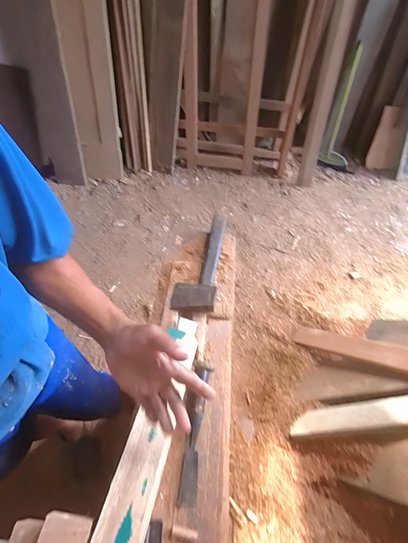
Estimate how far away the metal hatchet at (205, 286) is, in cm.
75.2
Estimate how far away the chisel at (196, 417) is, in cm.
53.6
